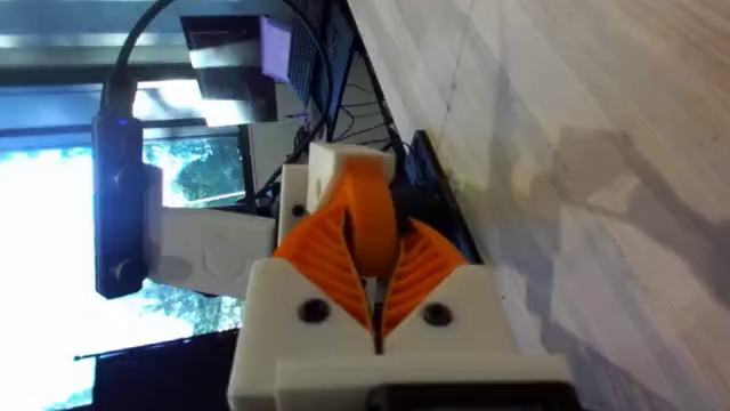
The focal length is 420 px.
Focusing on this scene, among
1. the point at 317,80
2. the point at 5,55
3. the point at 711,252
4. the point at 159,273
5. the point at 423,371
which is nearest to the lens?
the point at 423,371

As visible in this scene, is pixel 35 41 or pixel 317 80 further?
pixel 35 41

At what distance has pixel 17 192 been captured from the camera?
2.932 metres

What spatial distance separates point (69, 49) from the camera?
2879 mm

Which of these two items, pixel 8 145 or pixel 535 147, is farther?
pixel 8 145

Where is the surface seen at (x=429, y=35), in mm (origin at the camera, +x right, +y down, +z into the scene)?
(65, -179, 459)

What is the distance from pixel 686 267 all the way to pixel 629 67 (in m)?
0.106

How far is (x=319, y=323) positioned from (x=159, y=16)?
11.348 feet

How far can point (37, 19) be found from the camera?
8.662 ft

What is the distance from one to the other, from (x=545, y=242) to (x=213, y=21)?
1837 millimetres

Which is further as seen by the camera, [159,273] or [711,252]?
[159,273]

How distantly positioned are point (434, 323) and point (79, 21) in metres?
3.474

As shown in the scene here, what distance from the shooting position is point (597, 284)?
0.857 feet

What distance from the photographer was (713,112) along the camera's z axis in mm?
183

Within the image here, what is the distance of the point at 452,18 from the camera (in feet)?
1.320

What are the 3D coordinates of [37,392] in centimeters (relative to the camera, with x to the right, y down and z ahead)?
(-209.2, 121.4, 261.8)

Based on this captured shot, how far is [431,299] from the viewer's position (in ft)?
0.494

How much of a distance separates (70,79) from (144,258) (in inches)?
128.00

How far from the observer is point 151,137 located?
327.9 cm

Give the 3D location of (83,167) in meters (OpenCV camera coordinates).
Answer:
(-2.148, -0.239, 3.126)

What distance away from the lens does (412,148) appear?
1.719ft

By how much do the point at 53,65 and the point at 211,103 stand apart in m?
1.593

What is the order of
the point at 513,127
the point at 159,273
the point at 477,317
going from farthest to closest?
the point at 513,127, the point at 159,273, the point at 477,317
